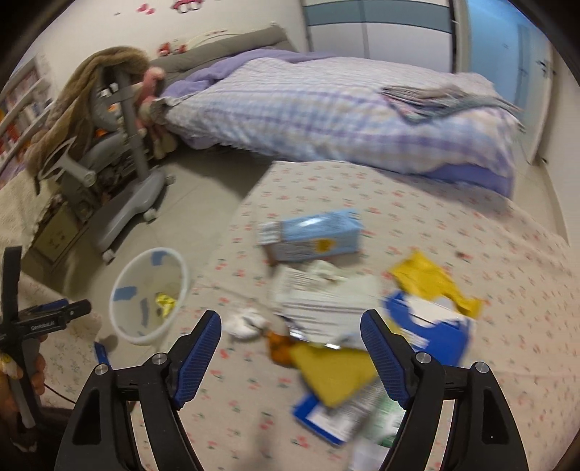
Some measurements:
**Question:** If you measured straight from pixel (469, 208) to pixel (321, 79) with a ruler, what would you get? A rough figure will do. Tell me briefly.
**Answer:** I'd say 549 millimetres.

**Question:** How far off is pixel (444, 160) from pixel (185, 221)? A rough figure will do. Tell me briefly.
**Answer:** It's about 939 millimetres.

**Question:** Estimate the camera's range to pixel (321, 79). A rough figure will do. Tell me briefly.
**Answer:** Its depth is about 516 millimetres.

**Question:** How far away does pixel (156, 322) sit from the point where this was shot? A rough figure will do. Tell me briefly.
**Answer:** I'd estimate 430 millimetres.

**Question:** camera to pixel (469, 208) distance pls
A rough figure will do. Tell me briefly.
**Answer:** Looks like 283 millimetres.

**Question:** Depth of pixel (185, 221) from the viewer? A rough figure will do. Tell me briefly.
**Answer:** 889 millimetres or so.

